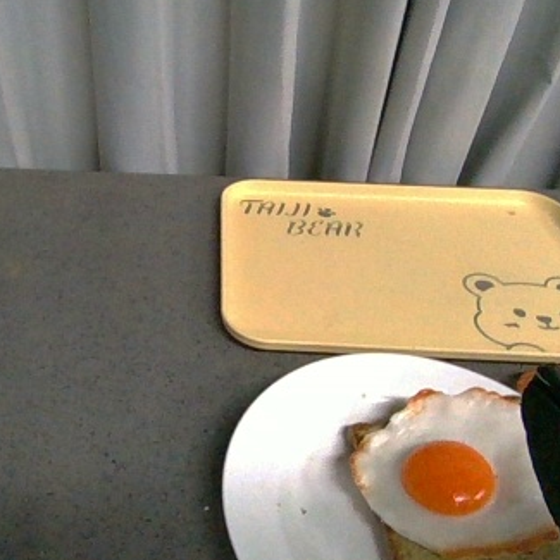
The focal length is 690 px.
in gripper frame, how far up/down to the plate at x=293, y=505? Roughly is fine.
Down: 23 cm

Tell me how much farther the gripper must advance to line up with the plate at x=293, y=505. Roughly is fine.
16 cm

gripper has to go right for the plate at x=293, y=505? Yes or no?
Yes

